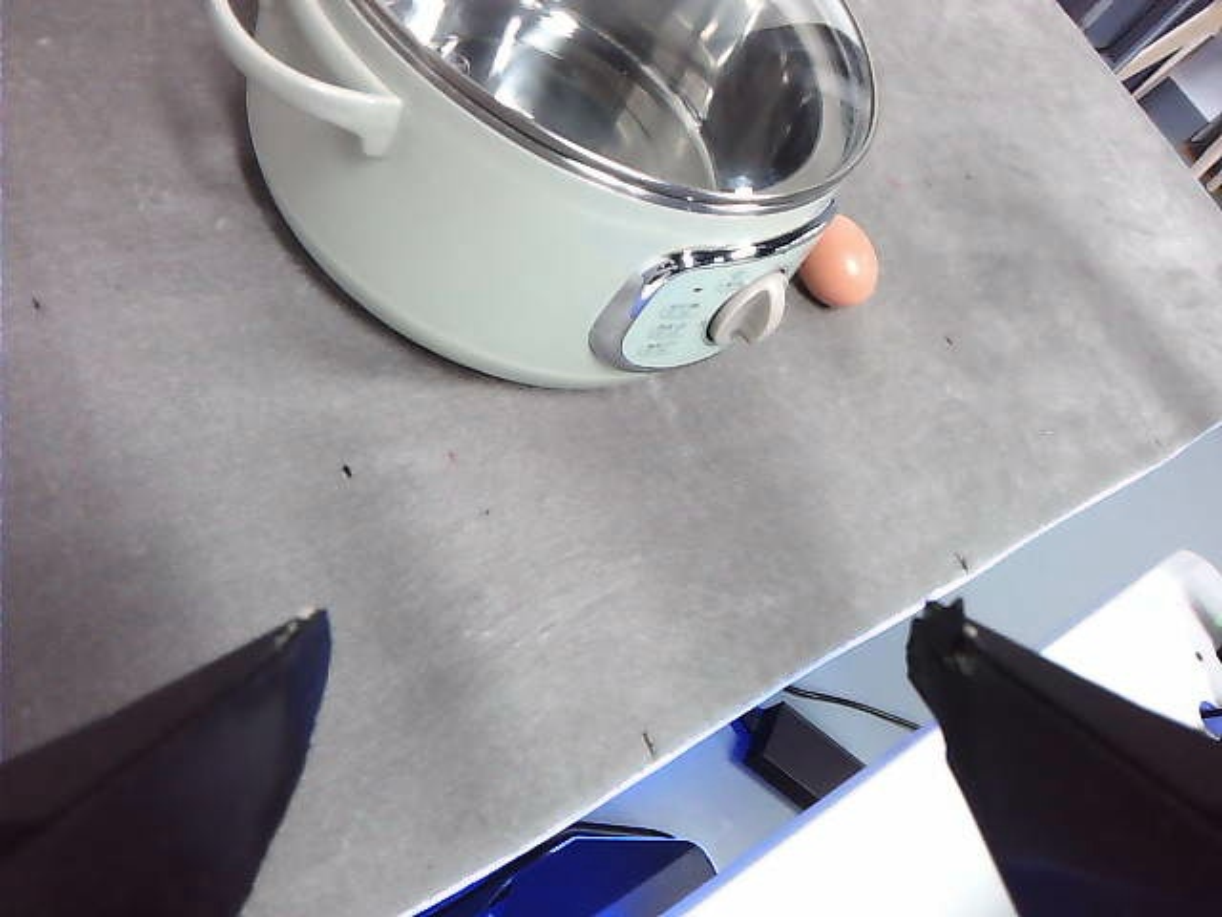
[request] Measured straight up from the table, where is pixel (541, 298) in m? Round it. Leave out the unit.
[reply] 0.08
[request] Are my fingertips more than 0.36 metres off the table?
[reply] no
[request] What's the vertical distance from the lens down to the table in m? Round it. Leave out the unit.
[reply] 0.32
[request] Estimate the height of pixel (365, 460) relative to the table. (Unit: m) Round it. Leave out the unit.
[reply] 0.00
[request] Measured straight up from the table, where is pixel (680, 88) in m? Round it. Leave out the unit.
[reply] 0.05
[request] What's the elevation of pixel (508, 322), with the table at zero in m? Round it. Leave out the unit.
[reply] 0.06
